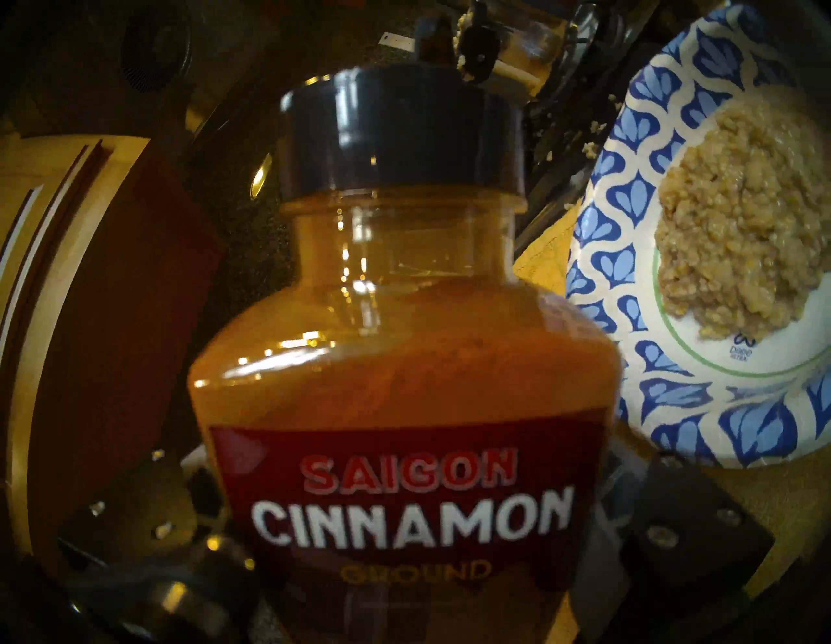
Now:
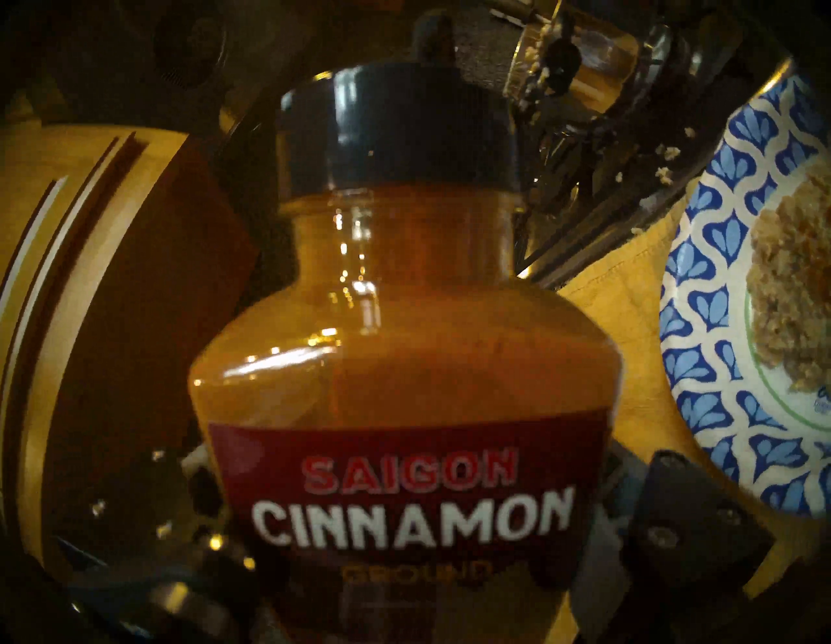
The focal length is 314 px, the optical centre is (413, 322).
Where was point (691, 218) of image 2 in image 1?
[595, 184]
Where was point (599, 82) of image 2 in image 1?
[527, 65]
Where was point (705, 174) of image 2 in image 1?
[608, 140]
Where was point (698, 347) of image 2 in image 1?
[599, 302]
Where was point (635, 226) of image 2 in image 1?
[567, 202]
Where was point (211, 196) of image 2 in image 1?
[174, 195]
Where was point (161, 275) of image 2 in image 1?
[129, 272]
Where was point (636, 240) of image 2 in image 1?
[567, 215]
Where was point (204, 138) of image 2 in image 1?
[170, 140]
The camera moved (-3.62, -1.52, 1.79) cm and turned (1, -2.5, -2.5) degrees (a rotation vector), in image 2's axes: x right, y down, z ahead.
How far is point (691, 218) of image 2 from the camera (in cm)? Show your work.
Same point in image 1: (595, 184)
Lens distortion: too large to triangulate
Depth by eye ≈ 14.6 cm
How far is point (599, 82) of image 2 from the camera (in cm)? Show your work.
Same point in image 1: (527, 65)
Lens distortion: too large to triangulate
Depth by eye ≈ 23.0 cm
